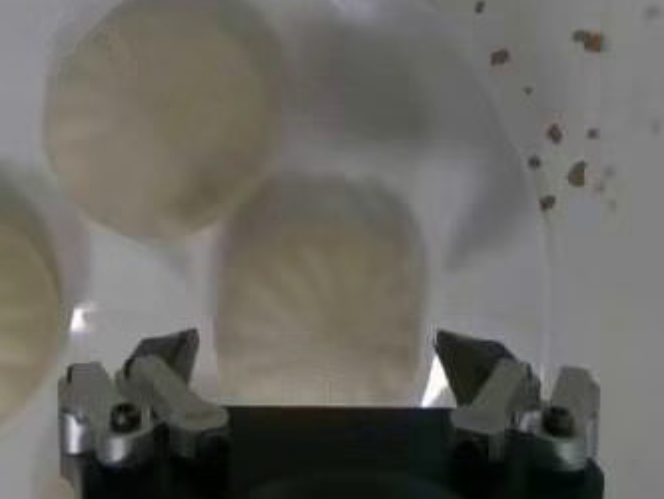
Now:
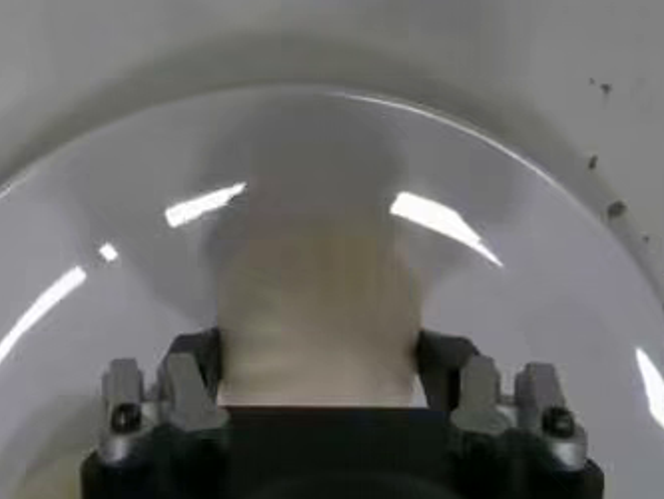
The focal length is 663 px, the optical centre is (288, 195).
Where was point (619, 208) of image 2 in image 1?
[503, 57]
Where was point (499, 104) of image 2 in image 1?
out of view
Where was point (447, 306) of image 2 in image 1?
[308, 125]
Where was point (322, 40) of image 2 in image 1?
out of view
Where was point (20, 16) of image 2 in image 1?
out of view
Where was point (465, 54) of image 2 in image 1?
out of view
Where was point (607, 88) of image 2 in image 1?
out of view
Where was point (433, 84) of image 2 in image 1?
out of view
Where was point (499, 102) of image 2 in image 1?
out of view
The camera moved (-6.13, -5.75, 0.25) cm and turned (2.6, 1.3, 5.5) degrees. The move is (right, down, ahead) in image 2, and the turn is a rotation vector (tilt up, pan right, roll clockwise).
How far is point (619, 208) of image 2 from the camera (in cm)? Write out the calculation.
Match in image 1: (503, 57)
Lens distortion: small
Without the rotation = (503, 57) rotated by (-2.6, -1.3, -5.5) degrees = (472, 70)
Disparity in x = 472 - 619 = -147 px
Pixels from centre = 472 - 288 = 184 px
Depth = (focal length * move right - pixels from centre * move ahead) / disparity = (663 * (-6.13) - 184 * 0.25) / (-147) = (-4064.19 - 46) / (-147) = -4110.19 / (-147) = 28.0 cm
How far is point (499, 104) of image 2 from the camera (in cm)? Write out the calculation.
Match in image 1: out of view, so can't triangulate
Estimated depth ≈ 26.6 cm
